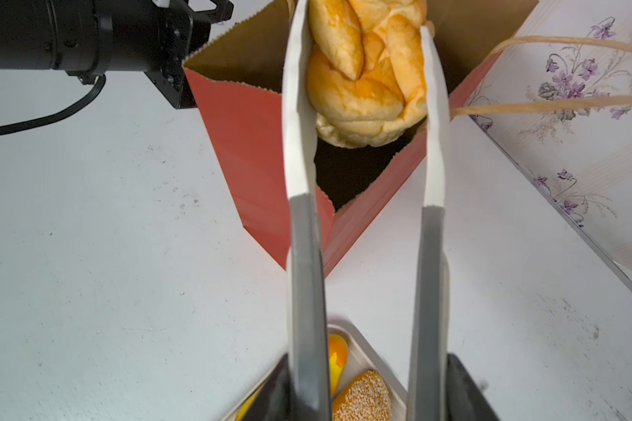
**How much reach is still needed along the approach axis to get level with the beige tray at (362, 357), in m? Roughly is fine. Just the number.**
0.18

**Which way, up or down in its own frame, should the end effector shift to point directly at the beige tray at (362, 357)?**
down

